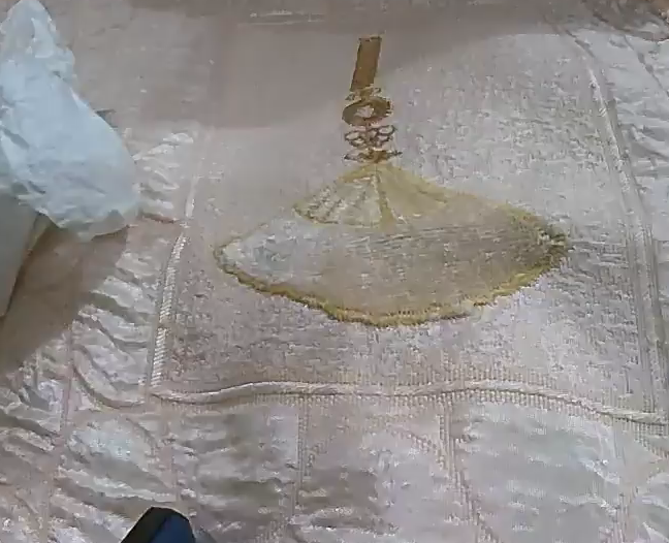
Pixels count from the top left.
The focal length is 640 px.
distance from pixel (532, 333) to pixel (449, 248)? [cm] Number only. 2.4
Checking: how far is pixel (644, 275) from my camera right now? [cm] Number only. 10.5
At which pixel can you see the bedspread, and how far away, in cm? (453, 483), 9.2 centimeters
